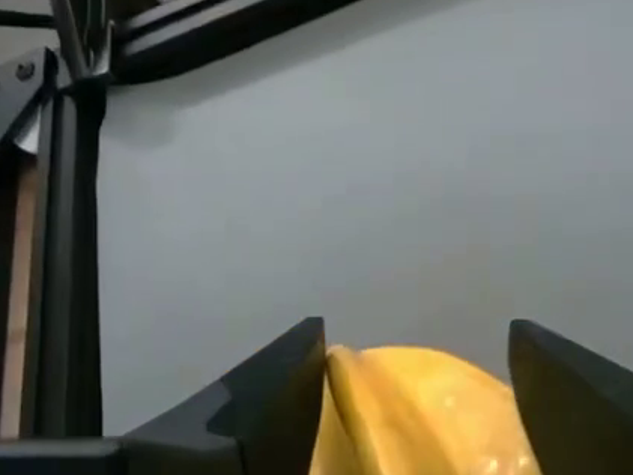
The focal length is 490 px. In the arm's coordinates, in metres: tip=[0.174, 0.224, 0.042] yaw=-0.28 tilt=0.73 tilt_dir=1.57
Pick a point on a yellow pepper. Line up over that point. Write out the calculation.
Yellow pepper: at (414, 429)
Where the gripper would land: (426, 346)
Gap right in the picture: about -0.001 m
Gap up in the picture: about -0.020 m
Picture right, in the arm's axes = (cos(yaw), sin(yaw)) = (cos(-0.28), sin(-0.28)) = (0.961, -0.276)
Picture up, in the arm's axes = (-sin(yaw), cos(yaw)) = (0.276, 0.961)
Move = gap right * picture right + gap up * picture up = -0.001 * (0.961, -0.276) + (-0.020) * (0.276, 0.961) = (-0.006, -0.019) m
Target = tip + move = (0.174, 0.224) + (-0.006, -0.019) = (0.168, 0.205) m
Length of the move = sqrt((-0.006)^2 + (-0.019)^2) = 0.01992 m
Lined up to begin with (within 0.02 m)? 0.01992 < 0.02, so yes
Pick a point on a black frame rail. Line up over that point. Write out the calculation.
Black frame rail: at (68, 250)
Where the gripper would land: (426, 346)
Gap right in the picture: about -0.139 m
Gap up in the picture: about 0.045 m
Picture right, in the arm's axes = (cos(yaw), sin(yaw)) = (cos(-0.28), sin(-0.28)) = (0.961, -0.276)
Picture up, in the arm's axes = (-sin(yaw), cos(yaw)) = (0.276, 0.961)
Move = gap right * picture right + gap up * picture up = -0.139 * (0.961, -0.276) + 0.045 * (0.276, 0.961) = (-0.121, 0.082) m
Target = tip + move = (0.174, 0.224) + (-0.121, 0.082) = (0.053, 0.306) m
Length of the move = sqrt((-0.121)^2 + 0.082^2) = 0.146 m
Lined up to begin with (within 0.02 m)? 0.146 >= 0.02, so no
